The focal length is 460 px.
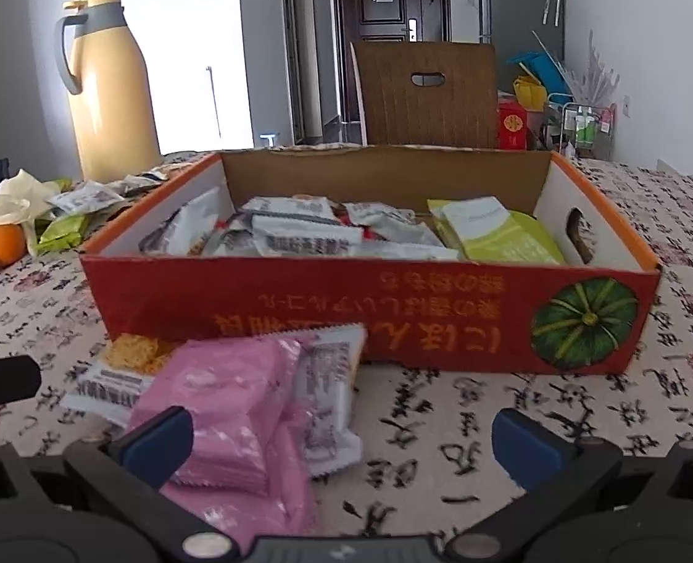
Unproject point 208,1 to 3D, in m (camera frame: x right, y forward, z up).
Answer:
(-0.844, 2.364, 1.738)

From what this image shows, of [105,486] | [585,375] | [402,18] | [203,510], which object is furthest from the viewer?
[402,18]

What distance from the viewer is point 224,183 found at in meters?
0.445

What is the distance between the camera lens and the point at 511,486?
177 millimetres

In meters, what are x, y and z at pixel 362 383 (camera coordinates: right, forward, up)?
(0.009, 0.241, -0.054)

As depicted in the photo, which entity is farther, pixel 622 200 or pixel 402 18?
pixel 402 18

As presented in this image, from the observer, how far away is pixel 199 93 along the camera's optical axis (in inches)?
105.39

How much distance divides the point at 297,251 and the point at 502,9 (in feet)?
9.853

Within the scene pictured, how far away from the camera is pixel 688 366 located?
228 mm

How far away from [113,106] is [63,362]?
19.27 inches

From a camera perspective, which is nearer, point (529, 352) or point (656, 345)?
point (529, 352)

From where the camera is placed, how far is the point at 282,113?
3277 mm

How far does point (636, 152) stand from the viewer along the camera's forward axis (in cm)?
150.9

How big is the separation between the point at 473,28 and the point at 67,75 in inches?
175.56

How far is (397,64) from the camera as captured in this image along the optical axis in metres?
1.124

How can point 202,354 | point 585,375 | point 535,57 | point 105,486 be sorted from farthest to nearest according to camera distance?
point 535,57 → point 585,375 → point 202,354 → point 105,486

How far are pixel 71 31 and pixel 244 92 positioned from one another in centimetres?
224.0

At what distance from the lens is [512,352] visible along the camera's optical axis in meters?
0.230

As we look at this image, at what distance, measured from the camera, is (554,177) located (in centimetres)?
37.4

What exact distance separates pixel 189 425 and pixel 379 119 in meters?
1.147

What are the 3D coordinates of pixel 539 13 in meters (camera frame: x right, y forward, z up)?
(1.241, 2.420, 1.753)

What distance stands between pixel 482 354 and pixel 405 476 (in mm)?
80

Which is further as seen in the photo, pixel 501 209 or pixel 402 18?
pixel 402 18
